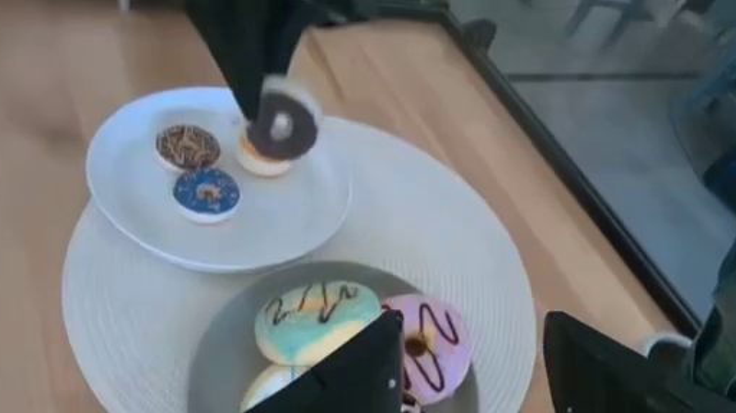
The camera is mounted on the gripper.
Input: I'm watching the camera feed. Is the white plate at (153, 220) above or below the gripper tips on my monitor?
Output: above
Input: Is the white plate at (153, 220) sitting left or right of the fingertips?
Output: left
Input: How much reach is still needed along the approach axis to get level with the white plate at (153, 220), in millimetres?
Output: ~233 mm
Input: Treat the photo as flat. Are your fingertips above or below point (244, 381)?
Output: above
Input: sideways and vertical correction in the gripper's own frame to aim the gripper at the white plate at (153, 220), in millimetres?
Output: left: 221 mm; down: 39 mm
